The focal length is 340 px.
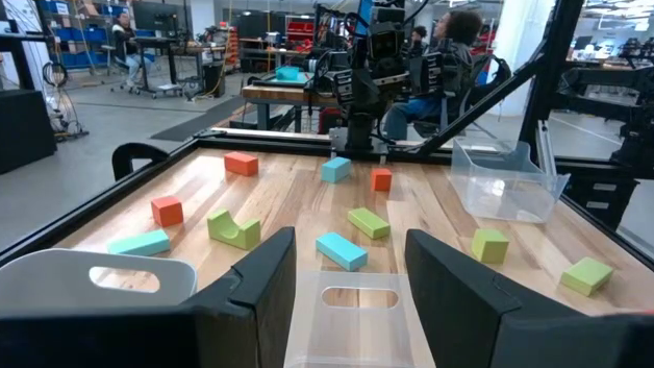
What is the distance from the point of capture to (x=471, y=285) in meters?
0.068

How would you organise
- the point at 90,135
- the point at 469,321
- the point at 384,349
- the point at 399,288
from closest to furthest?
the point at 469,321 → the point at 384,349 → the point at 399,288 → the point at 90,135

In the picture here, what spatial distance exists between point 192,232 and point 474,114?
0.587 m

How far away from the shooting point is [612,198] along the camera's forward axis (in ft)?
2.427

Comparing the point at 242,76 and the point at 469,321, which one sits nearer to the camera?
the point at 469,321

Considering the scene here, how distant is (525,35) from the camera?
3.762 meters

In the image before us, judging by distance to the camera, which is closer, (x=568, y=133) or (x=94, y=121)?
(x=568, y=133)

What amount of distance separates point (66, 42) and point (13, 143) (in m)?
2.025

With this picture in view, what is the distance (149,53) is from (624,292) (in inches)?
227.49

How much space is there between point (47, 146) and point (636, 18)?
5.682m

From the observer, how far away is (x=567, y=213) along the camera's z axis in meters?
0.546

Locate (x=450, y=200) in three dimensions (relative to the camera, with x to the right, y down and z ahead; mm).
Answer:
(211, 29, 575)

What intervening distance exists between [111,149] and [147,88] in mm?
1996

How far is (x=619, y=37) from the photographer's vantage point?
3.311 metres

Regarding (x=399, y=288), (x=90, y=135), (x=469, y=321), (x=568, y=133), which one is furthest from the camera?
(x=90, y=135)

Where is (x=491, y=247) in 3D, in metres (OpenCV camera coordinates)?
(0.199, 0.077, 0.405)

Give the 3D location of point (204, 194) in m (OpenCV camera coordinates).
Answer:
(-0.200, 0.017, 0.552)

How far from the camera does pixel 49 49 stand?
11.542 feet

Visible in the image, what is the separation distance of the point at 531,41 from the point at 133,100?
537.5 cm

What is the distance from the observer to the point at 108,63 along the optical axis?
472.9 cm

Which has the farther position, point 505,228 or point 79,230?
point 505,228

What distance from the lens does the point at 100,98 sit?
5038mm

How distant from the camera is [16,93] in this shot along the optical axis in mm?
2791
